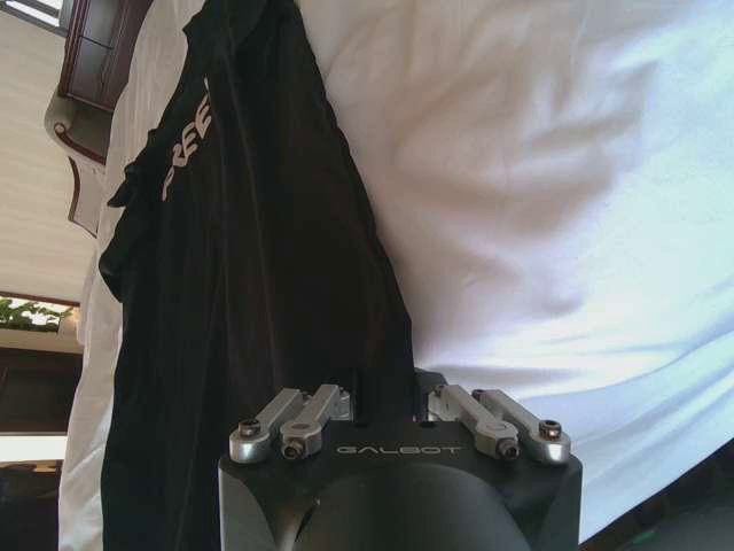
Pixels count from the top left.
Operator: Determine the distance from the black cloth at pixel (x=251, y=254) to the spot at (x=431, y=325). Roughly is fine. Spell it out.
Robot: One hundred sixty-seven millimetres.
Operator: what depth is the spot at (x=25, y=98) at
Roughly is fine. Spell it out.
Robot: Three thousand ninety-six millimetres.
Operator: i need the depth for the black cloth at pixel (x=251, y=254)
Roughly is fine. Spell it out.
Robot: Three hundred thirty-four millimetres.
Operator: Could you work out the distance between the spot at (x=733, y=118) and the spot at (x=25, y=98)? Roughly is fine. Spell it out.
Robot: Four thousand eighteen millimetres.
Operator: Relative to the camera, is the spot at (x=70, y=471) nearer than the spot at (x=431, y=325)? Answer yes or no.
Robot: No.
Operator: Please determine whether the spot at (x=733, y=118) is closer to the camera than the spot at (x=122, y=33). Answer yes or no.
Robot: Yes.
